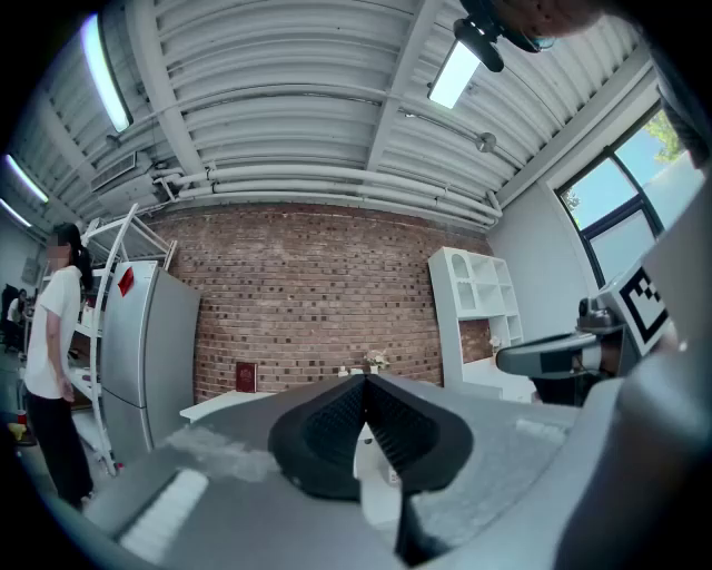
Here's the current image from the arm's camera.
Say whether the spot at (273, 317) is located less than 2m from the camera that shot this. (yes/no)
Yes.
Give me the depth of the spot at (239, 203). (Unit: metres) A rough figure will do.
1.5
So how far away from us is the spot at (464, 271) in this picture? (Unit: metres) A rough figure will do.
1.4
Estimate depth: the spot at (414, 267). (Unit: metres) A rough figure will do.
1.6
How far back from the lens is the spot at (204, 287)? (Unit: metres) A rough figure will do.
1.1
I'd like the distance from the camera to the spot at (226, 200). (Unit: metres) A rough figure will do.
1.4
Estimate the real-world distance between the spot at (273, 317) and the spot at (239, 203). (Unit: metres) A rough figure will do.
1.3
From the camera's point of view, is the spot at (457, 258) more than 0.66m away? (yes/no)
Yes.
